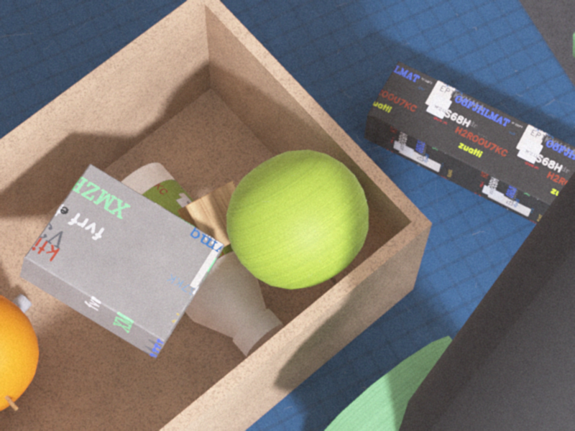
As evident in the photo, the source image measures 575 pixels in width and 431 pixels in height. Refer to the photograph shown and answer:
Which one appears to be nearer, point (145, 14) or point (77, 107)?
point (77, 107)

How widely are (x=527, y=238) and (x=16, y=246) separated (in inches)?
17.16

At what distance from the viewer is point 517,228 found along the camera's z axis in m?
1.00

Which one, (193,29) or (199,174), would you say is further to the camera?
(199,174)

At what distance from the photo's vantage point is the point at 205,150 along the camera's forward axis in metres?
1.01

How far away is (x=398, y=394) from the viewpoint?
0.80 meters

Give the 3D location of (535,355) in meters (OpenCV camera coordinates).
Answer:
(0.104, 0.059, 0.646)

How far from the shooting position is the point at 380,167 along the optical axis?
1014 mm

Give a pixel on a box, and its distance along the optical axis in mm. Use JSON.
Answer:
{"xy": [121, 260], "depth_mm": 866}

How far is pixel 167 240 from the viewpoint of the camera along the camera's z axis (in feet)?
2.88

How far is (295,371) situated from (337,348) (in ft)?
0.16

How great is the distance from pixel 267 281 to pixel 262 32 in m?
0.24

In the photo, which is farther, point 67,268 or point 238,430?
point 238,430

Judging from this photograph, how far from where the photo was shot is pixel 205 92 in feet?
3.37

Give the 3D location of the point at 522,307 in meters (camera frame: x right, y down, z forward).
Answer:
(0.098, 0.038, 0.641)

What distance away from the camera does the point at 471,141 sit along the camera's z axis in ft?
3.21

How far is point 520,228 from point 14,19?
1.214 feet

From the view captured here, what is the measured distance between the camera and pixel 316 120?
894 mm
